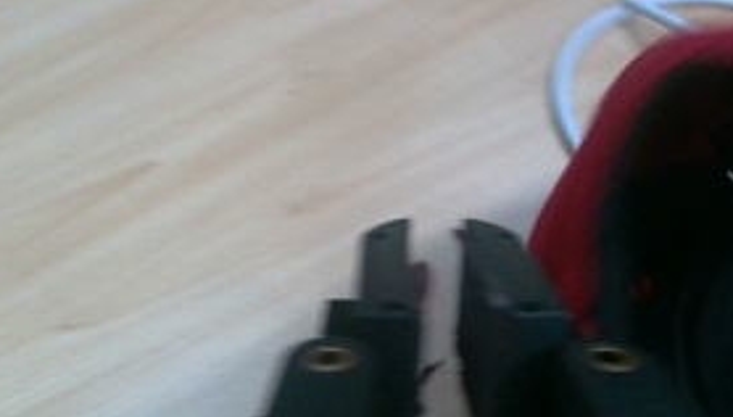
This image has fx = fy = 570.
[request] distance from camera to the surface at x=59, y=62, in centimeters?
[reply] 27.9 cm
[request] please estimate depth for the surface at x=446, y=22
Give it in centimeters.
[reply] 27.7 cm
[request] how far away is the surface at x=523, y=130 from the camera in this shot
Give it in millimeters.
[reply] 237 mm
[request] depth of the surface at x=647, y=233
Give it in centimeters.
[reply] 19.7 cm
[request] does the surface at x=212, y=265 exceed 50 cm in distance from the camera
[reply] no
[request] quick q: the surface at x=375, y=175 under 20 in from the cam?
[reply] yes
